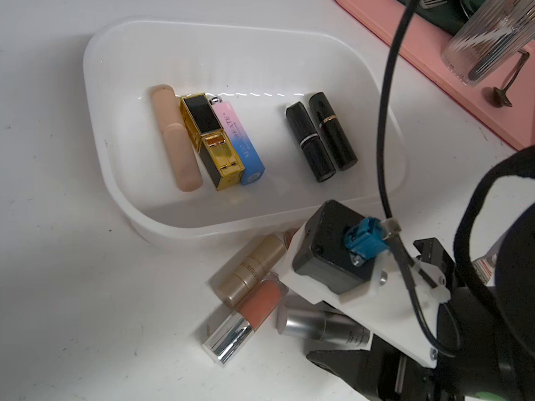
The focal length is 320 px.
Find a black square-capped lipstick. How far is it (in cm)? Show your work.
Pixel: (323, 113)
Edge pixels: (312, 95), (349, 167)
Apparent size = √((349 - 312)² + (167 - 95)²) = 81 px
Physical size ≈ 8.2 cm
Distance = focal length × physical size / apparent size = 320 × 8.2 / 81 = 32.4 cm
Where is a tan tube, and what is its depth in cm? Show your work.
Pixel: (166, 103)
Edge pixels: (160, 85), (191, 191)
Apparent size = √((191 - 160)² + (191 - 85)²) = 110 px
Physical size ≈ 9.1 cm
Distance = focal length × physical size / apparent size = 320 × 9.1 / 110 = 26.5 cm
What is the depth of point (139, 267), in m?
0.237
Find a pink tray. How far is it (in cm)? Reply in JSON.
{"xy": [517, 123], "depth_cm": 48.1}
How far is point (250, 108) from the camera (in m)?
0.318
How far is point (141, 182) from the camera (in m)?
0.258
